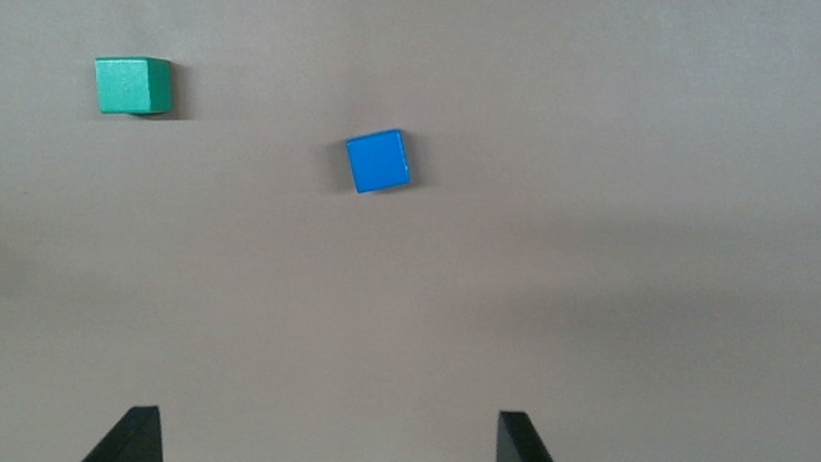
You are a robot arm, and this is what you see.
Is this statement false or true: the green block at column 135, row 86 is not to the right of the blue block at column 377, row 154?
True.
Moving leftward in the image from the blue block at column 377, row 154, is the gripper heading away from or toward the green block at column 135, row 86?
Toward.
